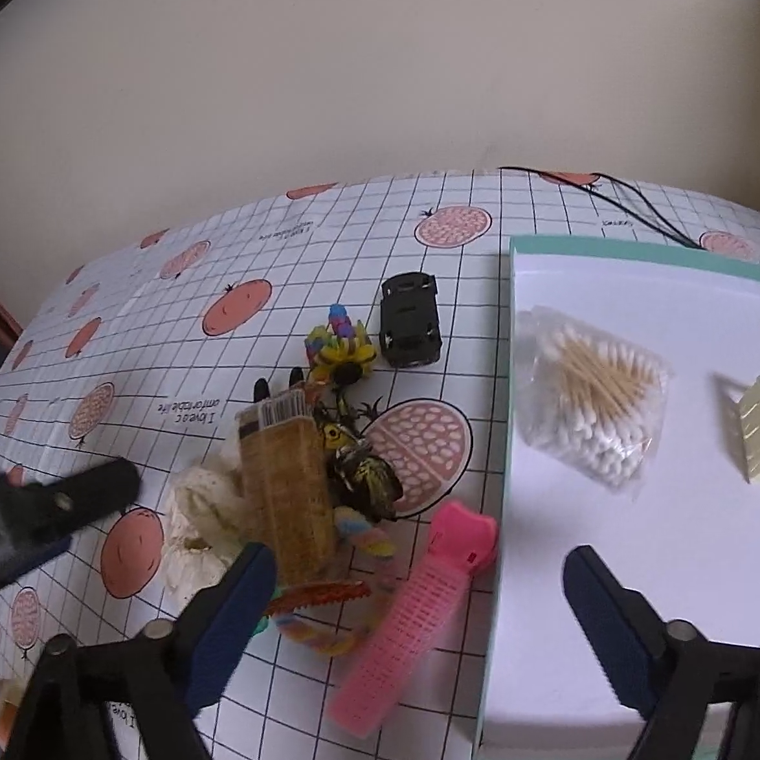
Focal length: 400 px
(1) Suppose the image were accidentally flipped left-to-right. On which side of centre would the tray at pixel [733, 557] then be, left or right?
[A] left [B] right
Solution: A
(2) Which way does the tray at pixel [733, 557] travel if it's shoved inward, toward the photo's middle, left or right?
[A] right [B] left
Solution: B
